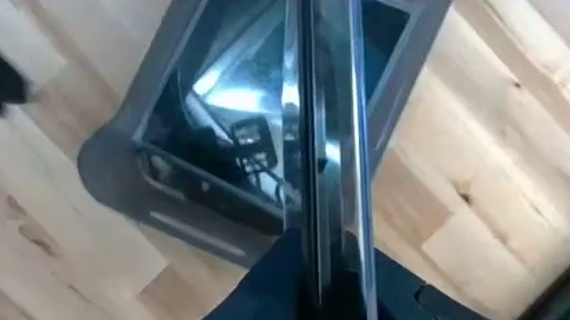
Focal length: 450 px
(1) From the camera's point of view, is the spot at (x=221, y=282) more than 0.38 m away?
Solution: nope
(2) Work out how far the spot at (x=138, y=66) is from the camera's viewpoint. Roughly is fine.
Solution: 30 cm
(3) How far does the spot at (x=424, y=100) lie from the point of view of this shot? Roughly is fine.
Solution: 31 cm
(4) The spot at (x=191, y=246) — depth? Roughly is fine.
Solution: 30 cm
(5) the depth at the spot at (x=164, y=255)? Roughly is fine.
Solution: 29 cm
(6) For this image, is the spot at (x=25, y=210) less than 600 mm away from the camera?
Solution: yep
